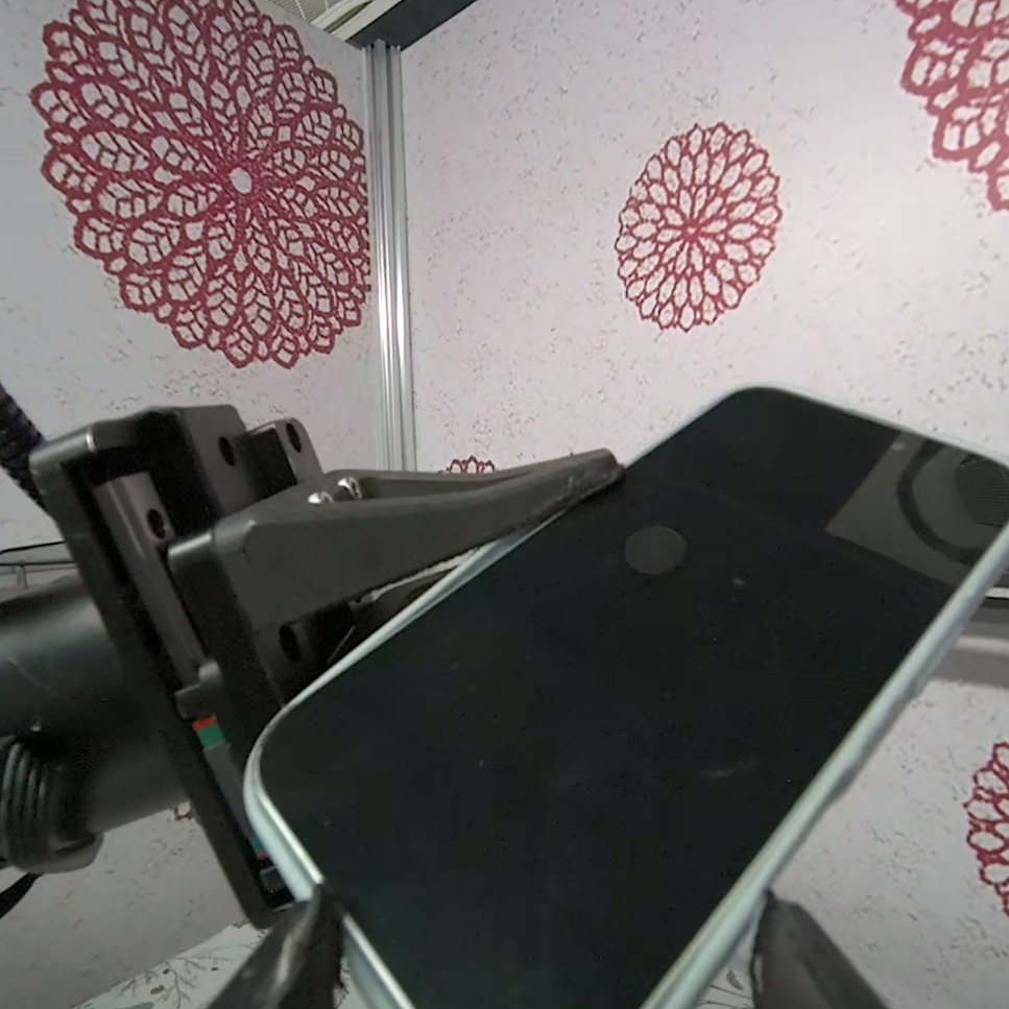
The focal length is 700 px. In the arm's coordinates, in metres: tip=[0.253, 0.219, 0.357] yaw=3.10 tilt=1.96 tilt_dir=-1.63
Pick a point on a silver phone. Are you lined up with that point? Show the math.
Silver phone: at (549, 785)
Spot straight below the gripper: (546, 943)
Gap right in the image ≈ 0.002 m
Gap up in the image ≈ 0.010 m
Image right, in the arm's axes = (cos(yaw), sin(yaw)) = (cos(3.10), sin(3.10)) = (-0.999, 0.042)
Image up, in the arm's axes = (-sin(yaw), cos(yaw)) = (-0.042, -0.999)
Move = gap right × image right + gap up × image up = 0.002 × (-0.999, 0.042) + 0.010 × (-0.042, -0.999) = (-0.002, -0.010) m
New position = tip + move = (0.253, 0.219) + (-0.002, -0.010) = (0.251, 0.209) m
Distance to move = √((-0.002)² + (-0.010)²) = 0.010 m
Lined up (within 0.02 m)? 0.010 < 0.02, so yes
